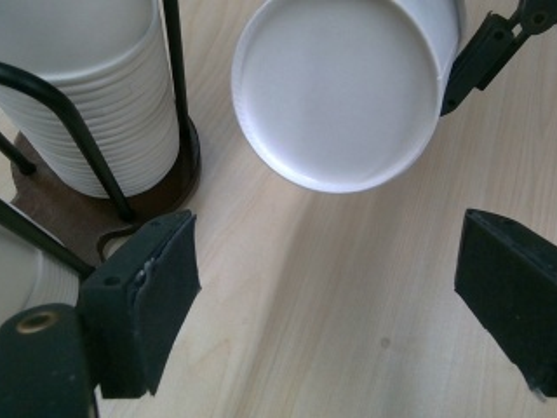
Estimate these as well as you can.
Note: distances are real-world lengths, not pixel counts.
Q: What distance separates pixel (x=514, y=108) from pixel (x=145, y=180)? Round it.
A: 30 cm.
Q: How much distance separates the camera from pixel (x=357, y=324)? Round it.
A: 22 cm.
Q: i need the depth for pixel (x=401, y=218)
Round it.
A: 26 cm.
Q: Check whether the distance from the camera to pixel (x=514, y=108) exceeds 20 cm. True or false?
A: True.
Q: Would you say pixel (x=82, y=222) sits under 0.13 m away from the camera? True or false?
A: False.
